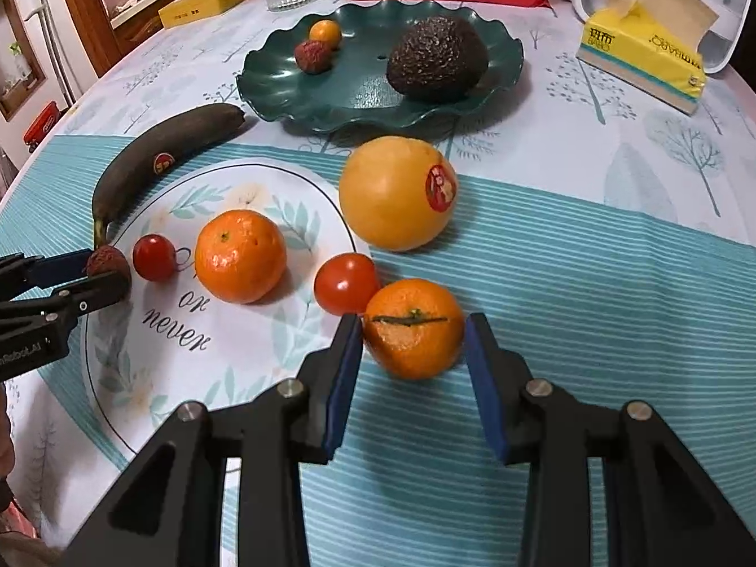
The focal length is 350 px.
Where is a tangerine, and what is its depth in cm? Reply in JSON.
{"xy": [415, 328], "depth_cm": 11.8}
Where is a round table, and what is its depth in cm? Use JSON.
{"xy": [637, 194], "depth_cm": 19.0}
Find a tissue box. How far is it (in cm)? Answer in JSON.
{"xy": [646, 61], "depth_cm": 24.3}
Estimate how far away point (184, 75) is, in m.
0.316
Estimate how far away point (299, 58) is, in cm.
25.6
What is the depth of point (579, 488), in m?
0.045
